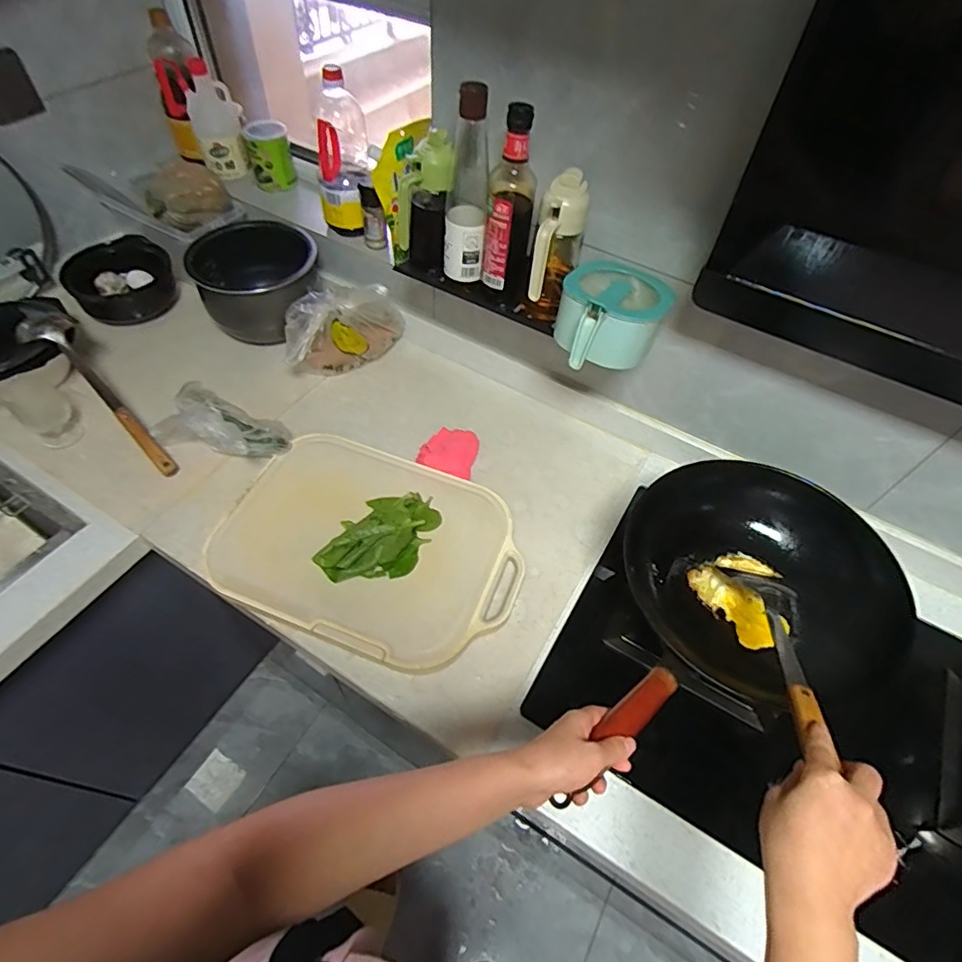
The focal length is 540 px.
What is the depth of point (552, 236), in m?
0.701
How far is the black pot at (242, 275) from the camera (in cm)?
102.7
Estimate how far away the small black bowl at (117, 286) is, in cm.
105.2
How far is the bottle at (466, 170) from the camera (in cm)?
73.7
